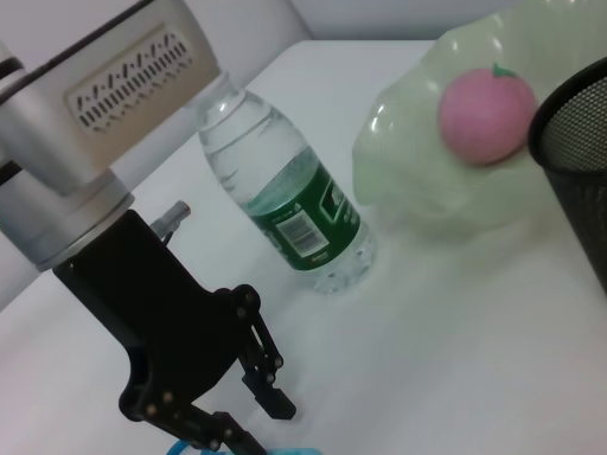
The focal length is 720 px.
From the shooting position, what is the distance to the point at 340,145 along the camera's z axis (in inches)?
25.40

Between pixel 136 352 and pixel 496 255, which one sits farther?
pixel 496 255

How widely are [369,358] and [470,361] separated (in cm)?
6.9

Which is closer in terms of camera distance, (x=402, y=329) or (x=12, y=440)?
(x=402, y=329)

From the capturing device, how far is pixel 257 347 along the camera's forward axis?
394mm

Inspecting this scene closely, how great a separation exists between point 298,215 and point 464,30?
20.4cm

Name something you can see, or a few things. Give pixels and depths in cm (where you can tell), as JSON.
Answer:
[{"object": "clear plastic bottle", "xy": [287, 198]}, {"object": "pale-green wavy plate", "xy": [452, 192], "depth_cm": 48.6}]

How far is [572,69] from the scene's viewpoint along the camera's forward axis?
0.494 m

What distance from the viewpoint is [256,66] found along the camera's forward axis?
0.919 m

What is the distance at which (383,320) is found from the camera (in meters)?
0.440

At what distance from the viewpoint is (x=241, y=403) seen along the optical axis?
462 millimetres

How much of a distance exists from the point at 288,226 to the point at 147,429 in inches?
7.01

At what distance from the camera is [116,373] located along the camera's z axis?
58.0 cm

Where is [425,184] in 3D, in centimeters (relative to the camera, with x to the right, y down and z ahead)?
(8.5, -3.0, 49.7)

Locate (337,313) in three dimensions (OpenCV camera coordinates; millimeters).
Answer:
(22, 57, 473)

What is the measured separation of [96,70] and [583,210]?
202mm

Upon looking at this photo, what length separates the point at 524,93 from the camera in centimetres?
46.5

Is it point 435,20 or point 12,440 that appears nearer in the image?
point 12,440
